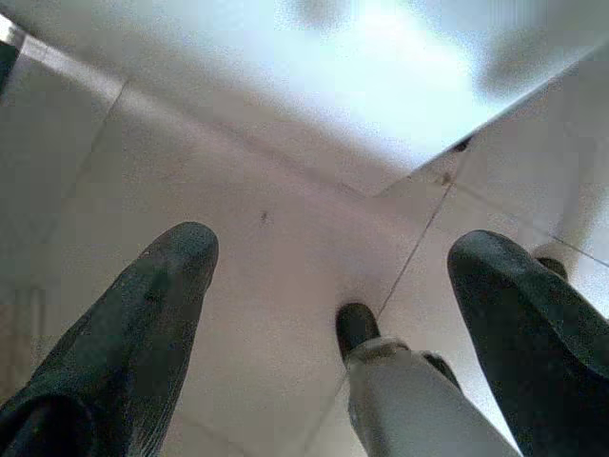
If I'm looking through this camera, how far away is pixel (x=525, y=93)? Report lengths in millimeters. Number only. 143
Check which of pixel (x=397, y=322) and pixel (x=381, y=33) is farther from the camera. pixel (x=397, y=322)
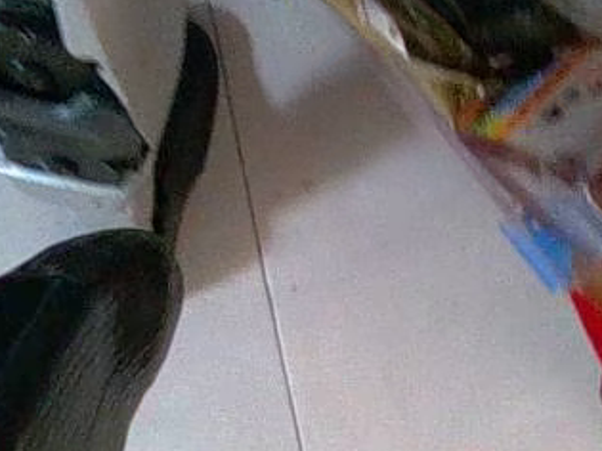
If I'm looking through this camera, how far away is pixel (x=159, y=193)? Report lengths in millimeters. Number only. 549
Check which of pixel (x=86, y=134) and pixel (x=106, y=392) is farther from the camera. pixel (x=86, y=134)
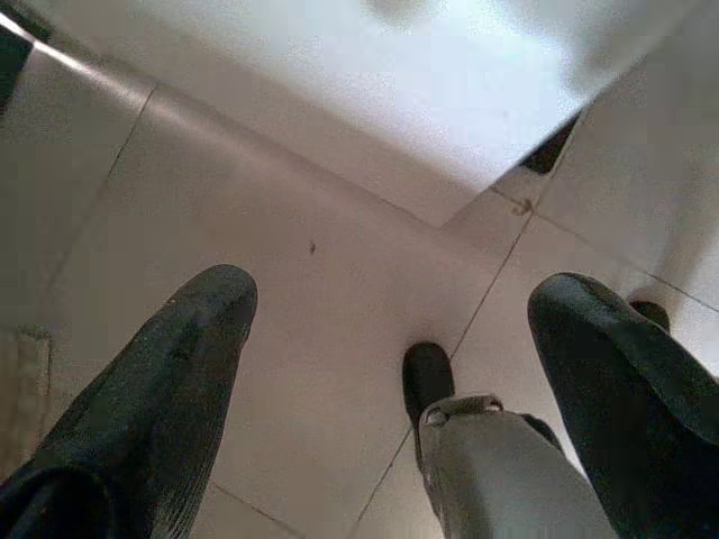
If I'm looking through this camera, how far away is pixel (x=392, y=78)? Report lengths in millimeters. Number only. 228
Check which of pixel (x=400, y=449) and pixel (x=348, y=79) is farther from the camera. pixel (x=400, y=449)
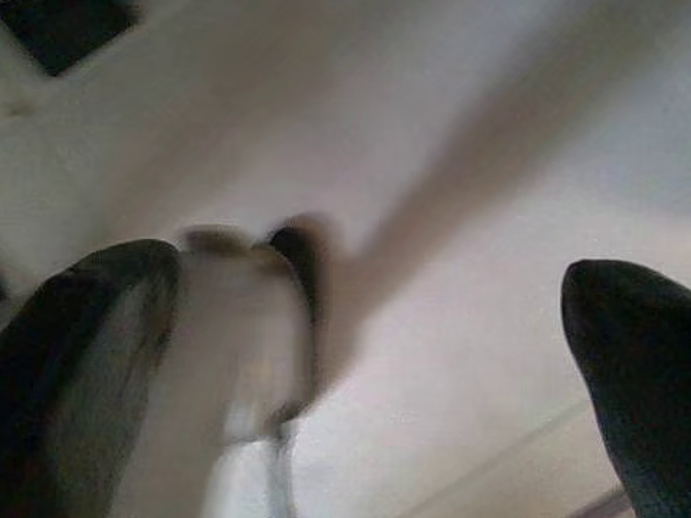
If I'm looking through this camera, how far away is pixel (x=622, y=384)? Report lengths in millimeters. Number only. 84
